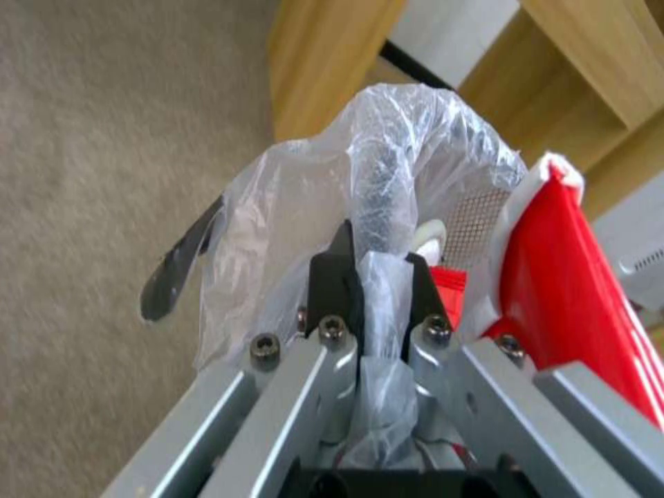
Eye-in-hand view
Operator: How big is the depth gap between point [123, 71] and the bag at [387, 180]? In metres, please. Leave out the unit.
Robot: 0.421
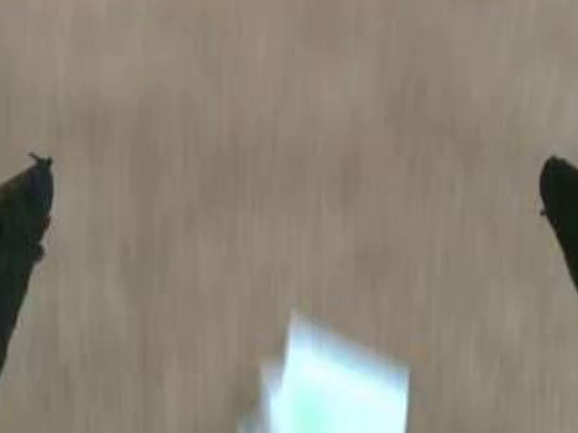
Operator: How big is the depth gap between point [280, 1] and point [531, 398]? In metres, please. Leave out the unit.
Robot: 0.205
